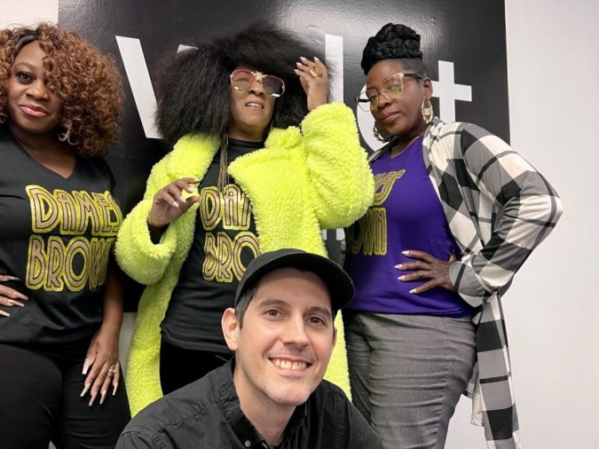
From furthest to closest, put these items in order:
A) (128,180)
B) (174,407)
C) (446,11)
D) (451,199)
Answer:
(446,11) → (128,180) → (451,199) → (174,407)

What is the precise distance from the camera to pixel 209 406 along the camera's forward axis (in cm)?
100

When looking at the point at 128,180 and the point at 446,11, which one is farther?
the point at 446,11

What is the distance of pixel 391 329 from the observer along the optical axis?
160cm

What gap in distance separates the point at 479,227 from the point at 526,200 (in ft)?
0.48

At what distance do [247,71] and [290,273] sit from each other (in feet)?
2.82

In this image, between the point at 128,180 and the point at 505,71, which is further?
the point at 505,71

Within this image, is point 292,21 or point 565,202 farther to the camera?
point 565,202

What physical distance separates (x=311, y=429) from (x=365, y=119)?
4.94 ft

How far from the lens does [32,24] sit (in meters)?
1.80

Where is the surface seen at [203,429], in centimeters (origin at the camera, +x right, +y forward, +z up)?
(-17, 98, -36)

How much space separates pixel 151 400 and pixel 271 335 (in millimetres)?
862

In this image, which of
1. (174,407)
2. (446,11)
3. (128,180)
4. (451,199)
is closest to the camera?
(174,407)

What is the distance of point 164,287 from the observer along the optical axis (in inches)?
65.8

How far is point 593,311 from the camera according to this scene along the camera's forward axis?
2.82 metres

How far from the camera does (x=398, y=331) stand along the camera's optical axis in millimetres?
1589

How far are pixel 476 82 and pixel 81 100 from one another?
1.75 m

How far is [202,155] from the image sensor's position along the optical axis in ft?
5.44

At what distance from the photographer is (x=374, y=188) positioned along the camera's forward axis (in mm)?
1722

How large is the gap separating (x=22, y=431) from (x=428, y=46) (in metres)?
2.11

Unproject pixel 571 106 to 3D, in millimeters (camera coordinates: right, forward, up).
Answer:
(1311, 2803, 567)

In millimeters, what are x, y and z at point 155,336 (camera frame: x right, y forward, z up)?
(-445, 1723, -347)

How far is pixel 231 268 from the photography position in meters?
1.58
